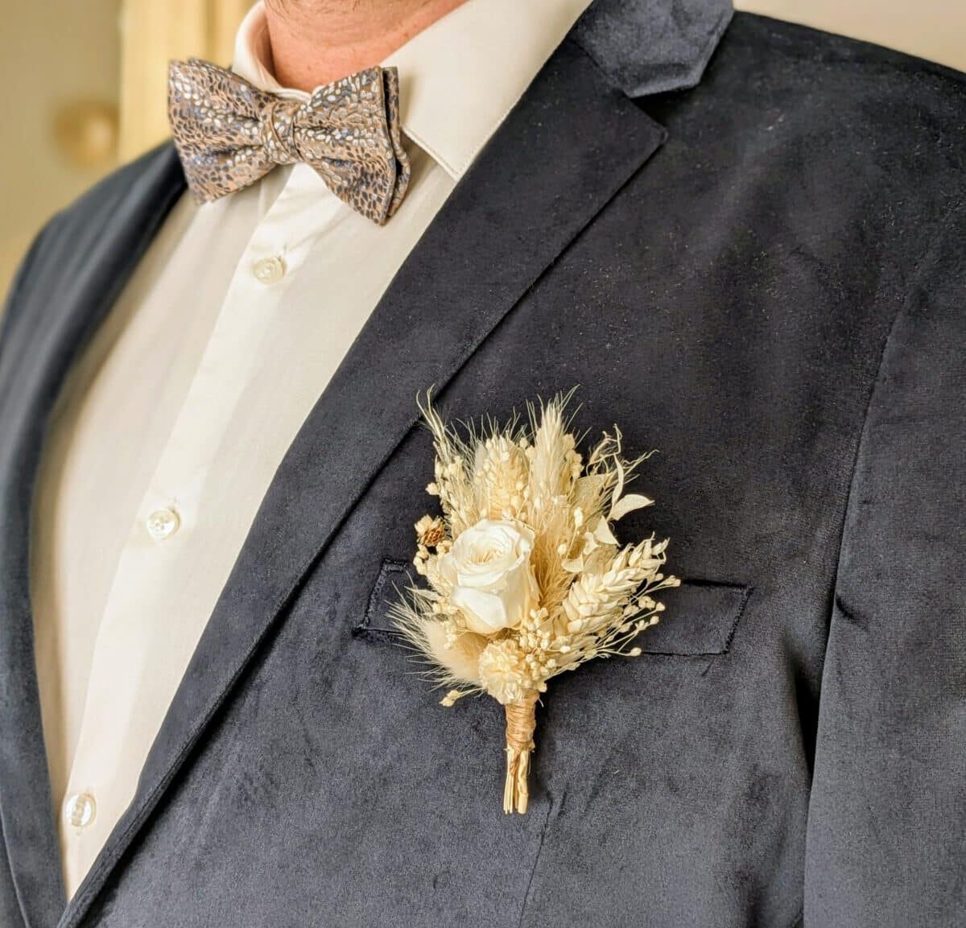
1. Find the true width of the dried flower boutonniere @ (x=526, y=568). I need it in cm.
8 cm
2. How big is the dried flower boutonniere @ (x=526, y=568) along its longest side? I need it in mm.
121 mm
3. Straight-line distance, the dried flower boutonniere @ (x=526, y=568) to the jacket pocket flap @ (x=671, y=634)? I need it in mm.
68 mm
